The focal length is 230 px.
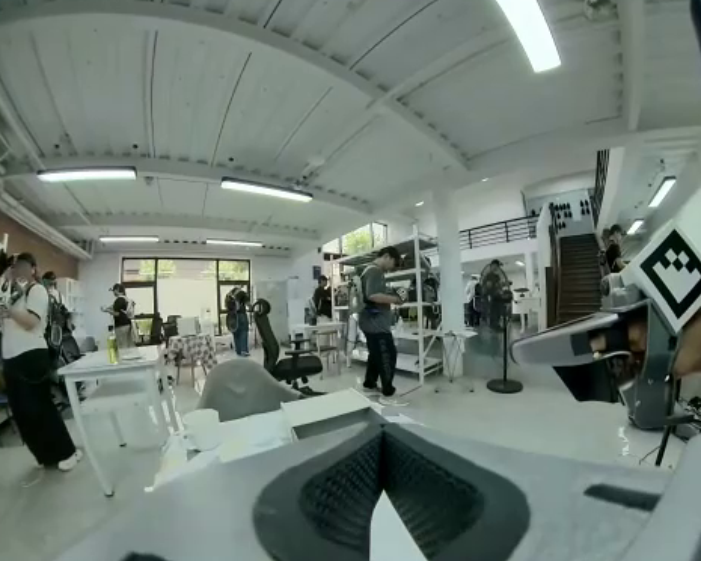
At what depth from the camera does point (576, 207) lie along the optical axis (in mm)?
5730

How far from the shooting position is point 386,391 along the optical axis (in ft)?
7.481

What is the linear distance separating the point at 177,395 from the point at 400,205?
4.414 m

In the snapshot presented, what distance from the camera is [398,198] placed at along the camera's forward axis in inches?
146.00

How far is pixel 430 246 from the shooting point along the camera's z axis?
10.009 feet

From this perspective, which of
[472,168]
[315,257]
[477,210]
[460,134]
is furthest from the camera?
[477,210]

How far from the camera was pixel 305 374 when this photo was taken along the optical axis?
2.096m

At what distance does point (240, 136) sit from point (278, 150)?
0.479 meters

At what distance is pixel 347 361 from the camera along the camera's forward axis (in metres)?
3.578

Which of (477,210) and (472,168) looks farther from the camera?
(477,210)

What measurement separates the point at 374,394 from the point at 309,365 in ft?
2.780

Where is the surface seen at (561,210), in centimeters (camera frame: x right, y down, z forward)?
(738.5, -280.8, 615.2)

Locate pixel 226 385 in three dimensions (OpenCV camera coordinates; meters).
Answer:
(-0.584, 0.466, 0.933)

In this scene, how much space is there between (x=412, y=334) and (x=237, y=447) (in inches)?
101.06

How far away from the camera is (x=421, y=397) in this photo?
2184mm

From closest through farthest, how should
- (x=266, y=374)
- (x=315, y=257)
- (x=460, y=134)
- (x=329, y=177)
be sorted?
(x=266, y=374)
(x=460, y=134)
(x=329, y=177)
(x=315, y=257)

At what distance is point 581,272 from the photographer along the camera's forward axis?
4.241 metres

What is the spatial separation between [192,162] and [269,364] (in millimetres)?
2638

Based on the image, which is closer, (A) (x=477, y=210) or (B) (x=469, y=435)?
(B) (x=469, y=435)

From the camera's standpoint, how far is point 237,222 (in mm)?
4534

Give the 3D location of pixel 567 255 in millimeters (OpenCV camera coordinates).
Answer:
(5855, -894, 4690)

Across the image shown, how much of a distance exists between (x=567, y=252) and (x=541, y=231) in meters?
2.441

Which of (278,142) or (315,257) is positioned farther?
(315,257)
